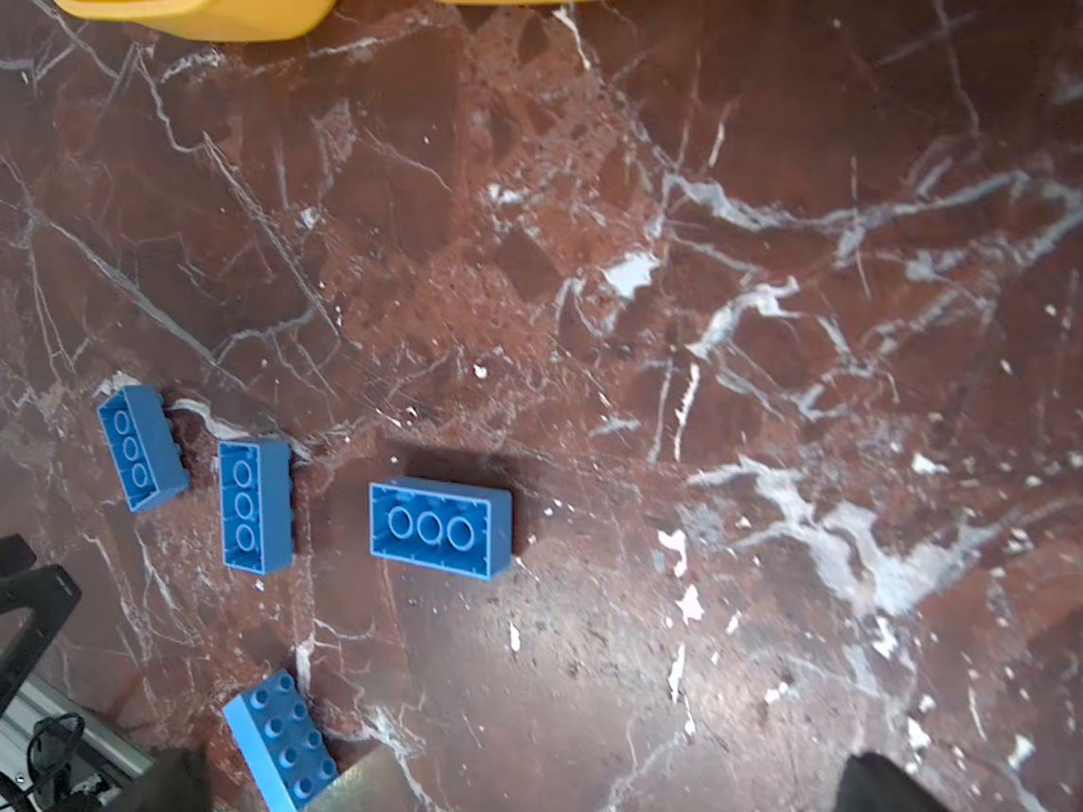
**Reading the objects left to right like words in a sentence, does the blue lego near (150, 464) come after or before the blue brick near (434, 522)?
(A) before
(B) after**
A

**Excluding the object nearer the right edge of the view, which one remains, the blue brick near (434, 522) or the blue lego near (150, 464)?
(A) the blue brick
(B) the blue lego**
B

